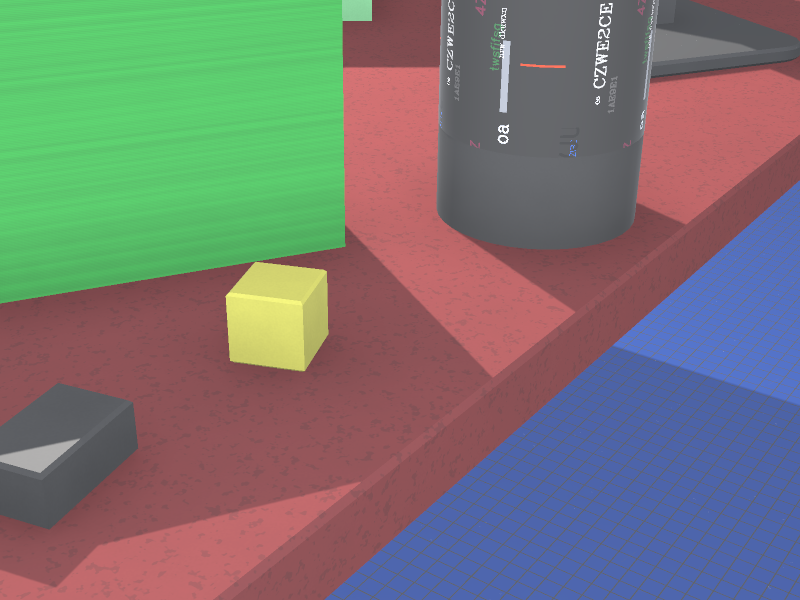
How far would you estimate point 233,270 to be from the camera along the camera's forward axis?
45.4cm

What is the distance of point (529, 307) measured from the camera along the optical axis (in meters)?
0.428

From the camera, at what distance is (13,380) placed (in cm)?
37.8

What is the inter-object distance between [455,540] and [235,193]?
913 mm

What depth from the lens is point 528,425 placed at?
1506 mm

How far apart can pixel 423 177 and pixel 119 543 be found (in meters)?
0.285

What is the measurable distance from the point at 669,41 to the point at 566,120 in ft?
1.073

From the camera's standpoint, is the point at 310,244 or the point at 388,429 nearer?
the point at 388,429

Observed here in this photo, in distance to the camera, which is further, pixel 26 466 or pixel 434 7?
pixel 434 7

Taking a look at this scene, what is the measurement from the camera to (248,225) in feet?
1.488

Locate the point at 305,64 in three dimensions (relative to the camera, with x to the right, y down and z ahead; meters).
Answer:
(-0.036, -0.089, 0.434)

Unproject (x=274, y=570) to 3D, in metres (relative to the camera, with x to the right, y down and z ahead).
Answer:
(-0.033, 0.071, 0.301)

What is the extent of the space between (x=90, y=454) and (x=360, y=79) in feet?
1.374

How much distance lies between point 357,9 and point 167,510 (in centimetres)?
57.2

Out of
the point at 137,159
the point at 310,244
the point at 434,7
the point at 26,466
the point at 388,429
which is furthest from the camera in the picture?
the point at 434,7

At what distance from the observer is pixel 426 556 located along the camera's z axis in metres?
1.269

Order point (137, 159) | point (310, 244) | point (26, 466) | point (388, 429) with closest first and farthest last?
point (26, 466) → point (388, 429) → point (137, 159) → point (310, 244)

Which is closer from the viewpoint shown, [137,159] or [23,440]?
[23,440]

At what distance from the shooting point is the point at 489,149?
1.517 ft

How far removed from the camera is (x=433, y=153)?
57.7 centimetres

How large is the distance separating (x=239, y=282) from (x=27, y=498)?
0.355ft

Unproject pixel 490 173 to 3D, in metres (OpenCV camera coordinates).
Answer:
(0.037, -0.051, 0.467)

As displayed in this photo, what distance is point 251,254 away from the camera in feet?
1.507
